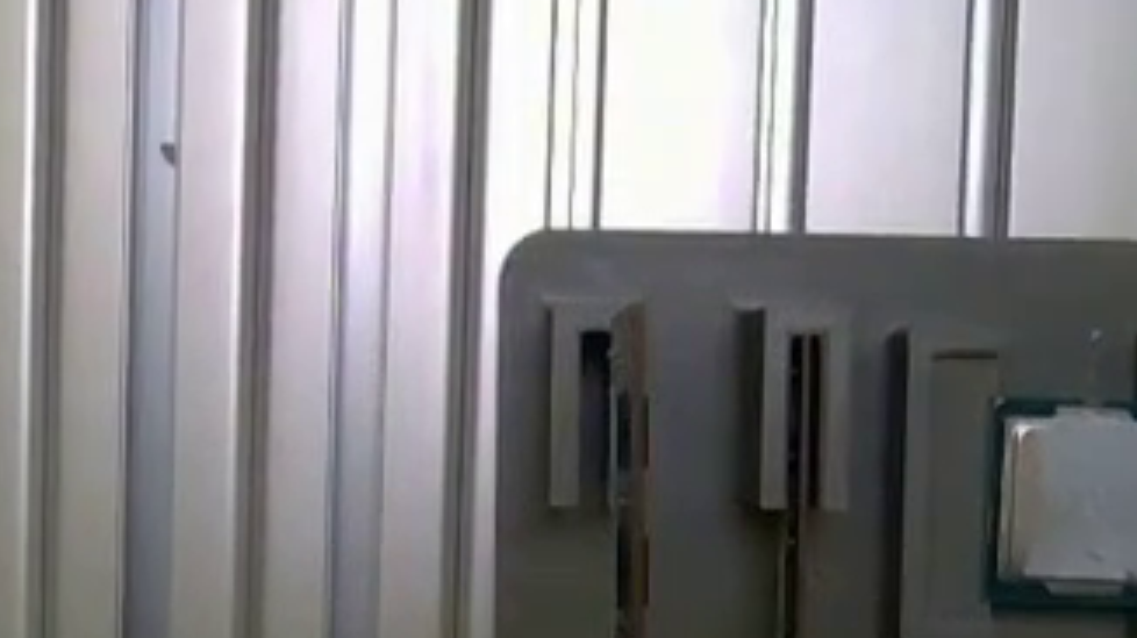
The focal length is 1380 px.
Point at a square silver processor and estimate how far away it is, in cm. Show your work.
Pixel: (1093, 475)
Opposite edges: (1086, 592), (1093, 410)
Apparent size = √((1093 − 1086)² + (592 − 410)²) = 182 px
Physical size ≈ 3.2 cm
Depth = focal length × physical size ÷ apparent size = 1380 × 3.2 ÷ 182 = 24.3 cm
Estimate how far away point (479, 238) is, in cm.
26.0
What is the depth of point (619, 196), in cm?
25.9
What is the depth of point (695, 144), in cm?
25.9
